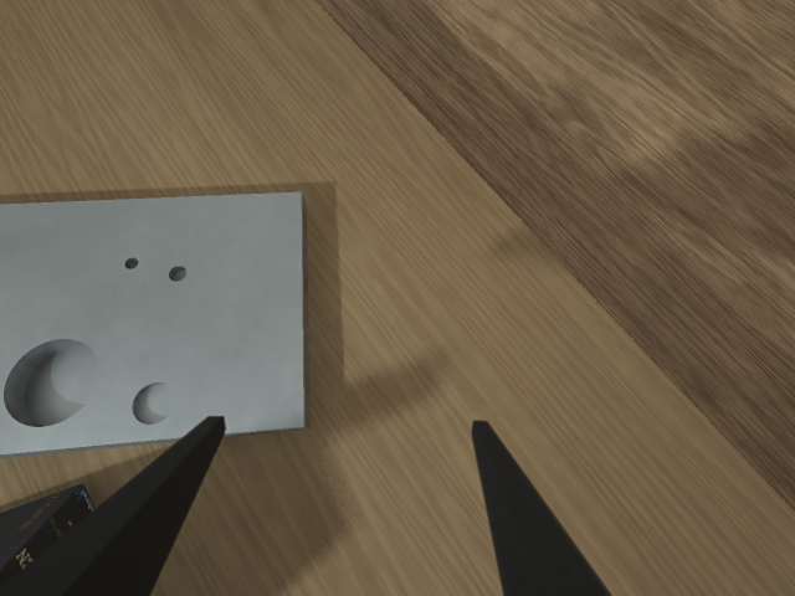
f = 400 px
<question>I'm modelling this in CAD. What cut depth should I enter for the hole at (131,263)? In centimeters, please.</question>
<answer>approx. 0.4 centimeters</answer>
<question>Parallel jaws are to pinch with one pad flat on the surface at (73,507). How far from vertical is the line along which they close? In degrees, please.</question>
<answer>approx. 90 deg</answer>
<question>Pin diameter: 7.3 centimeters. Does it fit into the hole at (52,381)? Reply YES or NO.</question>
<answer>NO</answer>
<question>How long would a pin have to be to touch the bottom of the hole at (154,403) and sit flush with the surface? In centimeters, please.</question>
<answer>approx. 0.4 centimeters</answer>
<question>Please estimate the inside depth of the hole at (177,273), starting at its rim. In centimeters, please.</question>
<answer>approx. 0.5 centimeters</answer>
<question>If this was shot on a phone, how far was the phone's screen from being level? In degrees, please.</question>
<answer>approx. 22 deg</answer>
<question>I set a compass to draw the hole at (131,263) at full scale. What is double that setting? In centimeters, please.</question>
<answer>approx. 0.6 centimeters</answer>
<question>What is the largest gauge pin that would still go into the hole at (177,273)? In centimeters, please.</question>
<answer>approx. 0.8 centimeters</answer>
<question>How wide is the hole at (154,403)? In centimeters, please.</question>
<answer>approx. 1.7 centimeters</answer>
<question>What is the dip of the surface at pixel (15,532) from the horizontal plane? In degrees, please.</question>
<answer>approx. 60 deg</answer>
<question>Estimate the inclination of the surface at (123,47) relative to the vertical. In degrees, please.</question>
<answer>approx. 90 deg</answer>
